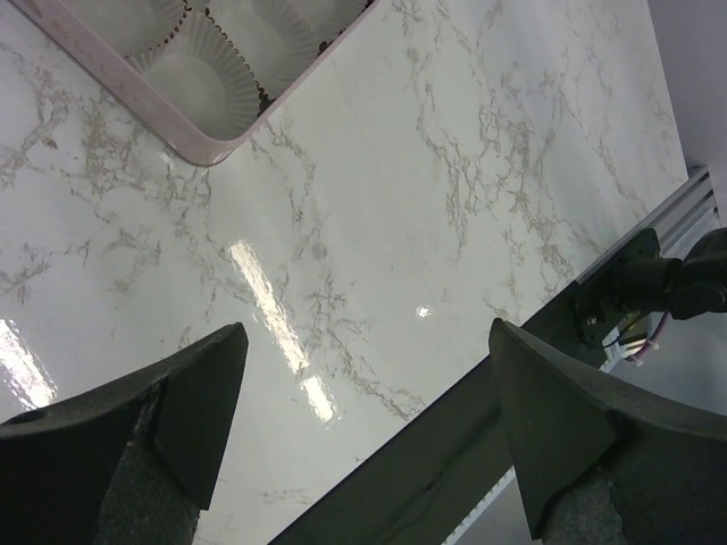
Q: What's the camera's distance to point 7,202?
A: 23.8 centimeters
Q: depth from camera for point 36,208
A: 24.5 centimeters
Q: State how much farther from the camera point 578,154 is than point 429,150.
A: 11.6 centimeters
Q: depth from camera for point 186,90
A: 27.9 centimeters
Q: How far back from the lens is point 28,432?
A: 6.0 centimeters
